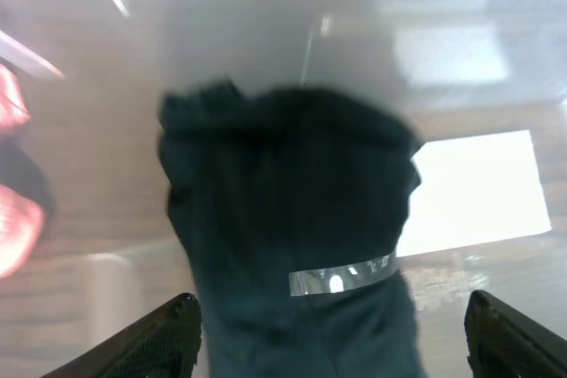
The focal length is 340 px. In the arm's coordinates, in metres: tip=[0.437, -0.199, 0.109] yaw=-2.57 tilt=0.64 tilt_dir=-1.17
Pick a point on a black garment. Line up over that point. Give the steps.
Black garment: at (289, 169)
Where the gripper would land: (305, 284)
Gap right in the image ≈ -0.009 m
Gap up in the image ≈ 0.056 m
Image right, in the arm's axes = (cos(yaw), sin(yaw)) = (cos(-2.57), sin(-2.57)) = (-0.841, -0.541)
Image up, in the arm's axes = (-sin(yaw), cos(yaw)) = (0.541, -0.841)
Move = gap right * image right + gap up * image up = -0.009 * (-0.841, -0.541) + 0.056 * (0.541, -0.841) = (0.038, -0.042) m
New position = tip + move = (0.437, -0.199) + (0.038, -0.042) = (0.475, -0.241) m
Distance to move = sqrt(0.038^2 + (-0.042)^2) = 0.057 m
Lined up to begin with (within 0.02 m)? 0.057 >= 0.02, so no
